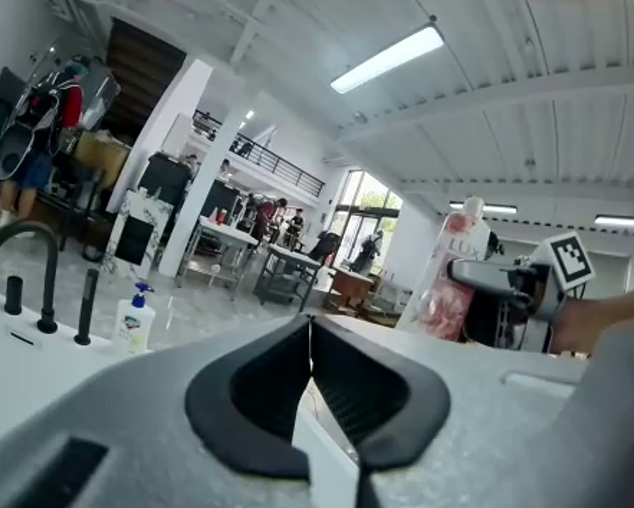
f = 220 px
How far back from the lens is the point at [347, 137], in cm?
about 299.6 centimetres
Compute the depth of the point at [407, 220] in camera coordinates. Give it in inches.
about 217.0 inches
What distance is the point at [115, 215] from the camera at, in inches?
about 80.1 inches
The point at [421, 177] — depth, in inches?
about 149.5 inches
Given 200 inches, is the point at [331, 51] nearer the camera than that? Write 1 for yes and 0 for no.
1
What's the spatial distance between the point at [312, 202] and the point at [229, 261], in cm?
about 307.5 centimetres
